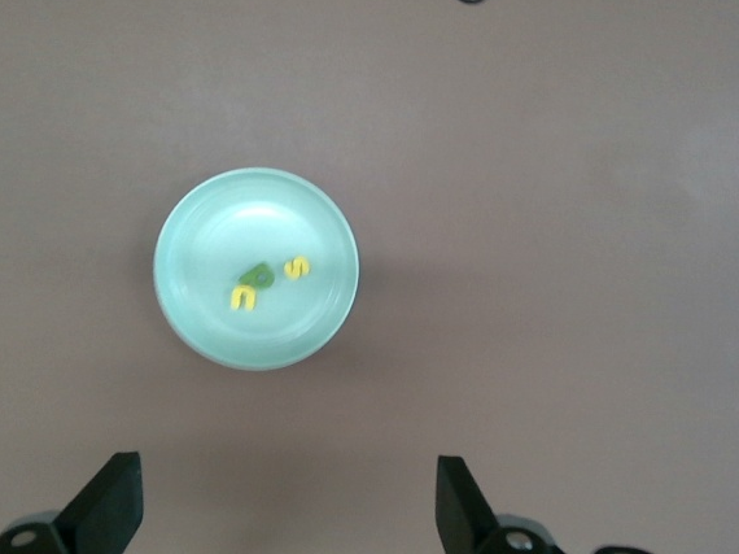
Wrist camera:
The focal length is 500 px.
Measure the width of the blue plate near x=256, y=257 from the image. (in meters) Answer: roughly 0.198 meters
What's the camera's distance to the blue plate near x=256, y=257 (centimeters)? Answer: I'd say 51.1 centimeters.
